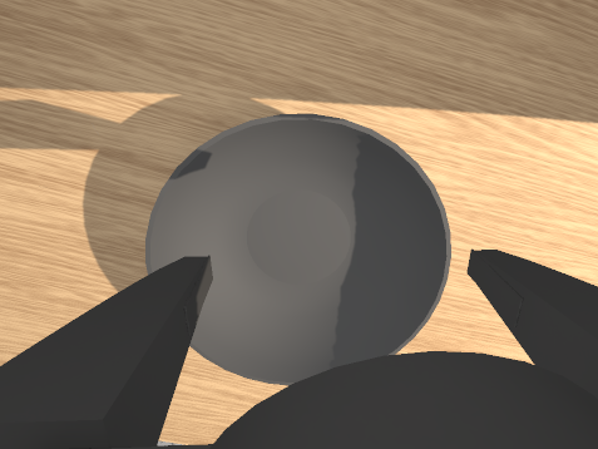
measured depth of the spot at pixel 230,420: 35.2 centimetres.
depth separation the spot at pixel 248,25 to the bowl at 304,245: 5.2 centimetres.
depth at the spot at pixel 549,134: 25.3 centimetres.
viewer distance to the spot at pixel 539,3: 22.3 centimetres.
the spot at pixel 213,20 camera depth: 22.4 centimetres.
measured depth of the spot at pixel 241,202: 26.3 centimetres.
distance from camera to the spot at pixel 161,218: 22.2 centimetres.
